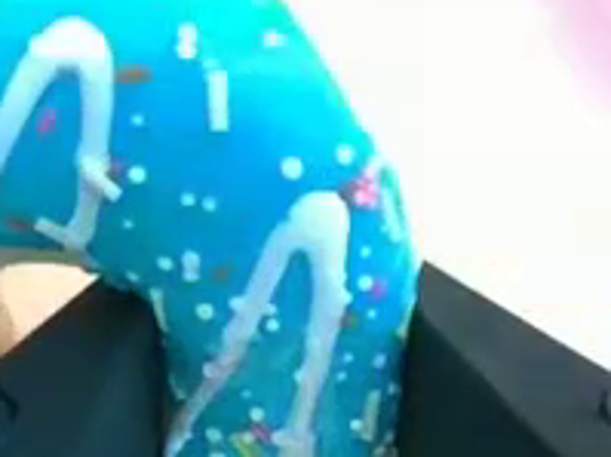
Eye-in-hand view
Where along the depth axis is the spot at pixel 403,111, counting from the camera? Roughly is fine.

11 in, roughly.

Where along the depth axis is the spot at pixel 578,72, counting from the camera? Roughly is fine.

12 in, roughly.

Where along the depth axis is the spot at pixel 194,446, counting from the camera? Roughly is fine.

4 in, roughly.

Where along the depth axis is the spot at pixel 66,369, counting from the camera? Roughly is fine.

3 in, roughly.

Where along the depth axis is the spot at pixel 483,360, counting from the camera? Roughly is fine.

3 in, roughly.

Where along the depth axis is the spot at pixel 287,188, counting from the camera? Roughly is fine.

3 in, roughly.

